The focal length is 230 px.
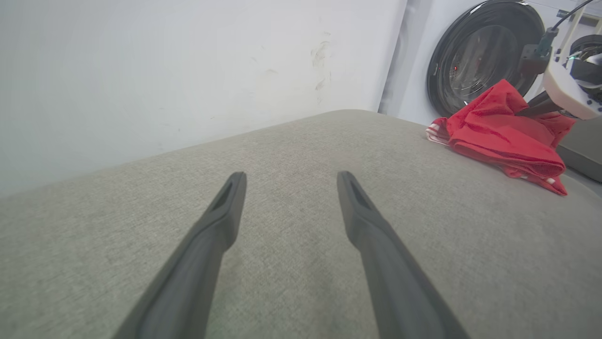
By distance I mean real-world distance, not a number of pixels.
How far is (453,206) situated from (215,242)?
0.775ft

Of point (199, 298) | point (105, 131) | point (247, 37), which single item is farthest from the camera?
point (247, 37)

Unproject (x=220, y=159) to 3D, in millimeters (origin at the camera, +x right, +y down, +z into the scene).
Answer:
(-93, -1, 271)

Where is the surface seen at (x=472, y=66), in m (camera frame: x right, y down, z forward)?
(0.617, -0.335, 0.807)

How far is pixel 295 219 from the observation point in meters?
0.185

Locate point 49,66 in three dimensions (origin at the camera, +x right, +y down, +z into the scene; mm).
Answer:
(-331, -124, 286)

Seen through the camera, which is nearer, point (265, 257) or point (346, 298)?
point (346, 298)

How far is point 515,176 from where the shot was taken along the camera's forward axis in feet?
1.021

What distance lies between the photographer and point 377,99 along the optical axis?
102.9cm

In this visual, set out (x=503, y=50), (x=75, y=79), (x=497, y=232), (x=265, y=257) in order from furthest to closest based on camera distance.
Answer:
1. (x=503, y=50)
2. (x=75, y=79)
3. (x=497, y=232)
4. (x=265, y=257)

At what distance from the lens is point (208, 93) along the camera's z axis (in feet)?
1.540

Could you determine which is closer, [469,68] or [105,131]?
[105,131]

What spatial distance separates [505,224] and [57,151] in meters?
0.567

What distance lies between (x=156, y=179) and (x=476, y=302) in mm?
273

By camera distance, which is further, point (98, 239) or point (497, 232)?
point (497, 232)

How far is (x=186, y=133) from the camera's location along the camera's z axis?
1.521ft

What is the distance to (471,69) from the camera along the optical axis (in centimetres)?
81.2

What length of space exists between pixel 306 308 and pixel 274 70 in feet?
1.801

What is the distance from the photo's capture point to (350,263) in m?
0.152

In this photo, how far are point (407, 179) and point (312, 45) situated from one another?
51.8 cm

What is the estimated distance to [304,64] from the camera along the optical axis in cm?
64.8

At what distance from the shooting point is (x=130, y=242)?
0.493 feet

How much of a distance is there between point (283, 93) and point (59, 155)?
1.527 feet
